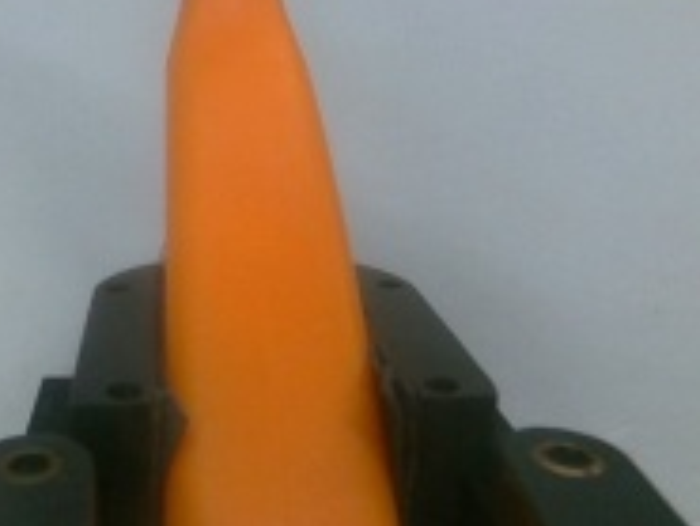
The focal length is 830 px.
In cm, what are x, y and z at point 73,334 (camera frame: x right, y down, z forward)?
(-5.7, 1.5, 16.3)

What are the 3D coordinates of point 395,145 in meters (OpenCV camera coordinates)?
(0.011, -0.030, 0.220)

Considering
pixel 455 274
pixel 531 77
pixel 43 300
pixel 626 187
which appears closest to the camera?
pixel 43 300

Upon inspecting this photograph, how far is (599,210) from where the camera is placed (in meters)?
0.22

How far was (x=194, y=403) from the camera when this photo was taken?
0.276 feet

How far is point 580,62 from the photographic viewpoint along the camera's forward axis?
25.7 centimetres

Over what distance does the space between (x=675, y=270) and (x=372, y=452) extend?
0.479 feet

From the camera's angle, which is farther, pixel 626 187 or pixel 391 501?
pixel 626 187

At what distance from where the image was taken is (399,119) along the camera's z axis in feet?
0.74

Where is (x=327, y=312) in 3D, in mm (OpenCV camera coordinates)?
(-3, 5, 93)

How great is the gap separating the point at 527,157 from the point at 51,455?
0.585 ft

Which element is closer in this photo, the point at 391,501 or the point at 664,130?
the point at 391,501

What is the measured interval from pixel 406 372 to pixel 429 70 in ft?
0.57

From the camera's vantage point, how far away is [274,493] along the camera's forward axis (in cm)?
7.8

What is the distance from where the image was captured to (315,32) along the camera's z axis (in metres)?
0.24

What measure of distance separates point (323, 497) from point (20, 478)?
0.03 meters

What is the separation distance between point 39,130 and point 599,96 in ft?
0.50

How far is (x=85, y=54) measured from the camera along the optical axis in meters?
0.22

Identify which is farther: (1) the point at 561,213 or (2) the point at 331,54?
(2) the point at 331,54

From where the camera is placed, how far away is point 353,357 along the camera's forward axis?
90 mm

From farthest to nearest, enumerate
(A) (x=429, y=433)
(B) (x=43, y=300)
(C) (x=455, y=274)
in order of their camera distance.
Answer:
(C) (x=455, y=274) > (B) (x=43, y=300) > (A) (x=429, y=433)

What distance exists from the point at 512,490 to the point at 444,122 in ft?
0.55

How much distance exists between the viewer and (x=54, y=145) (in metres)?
0.20
